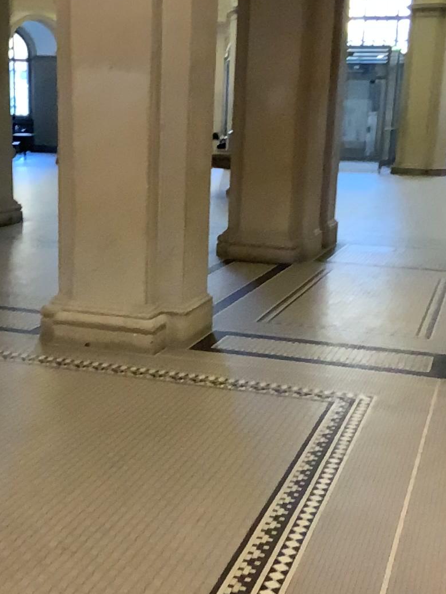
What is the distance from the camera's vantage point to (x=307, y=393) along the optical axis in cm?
491

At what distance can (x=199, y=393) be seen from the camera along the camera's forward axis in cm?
489

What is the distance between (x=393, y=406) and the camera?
4.73 metres

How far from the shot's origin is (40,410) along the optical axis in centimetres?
451

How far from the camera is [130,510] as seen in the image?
136 inches

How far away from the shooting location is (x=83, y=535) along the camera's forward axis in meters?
3.22

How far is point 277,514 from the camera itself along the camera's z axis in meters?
3.47

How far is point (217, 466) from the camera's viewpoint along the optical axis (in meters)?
3.91
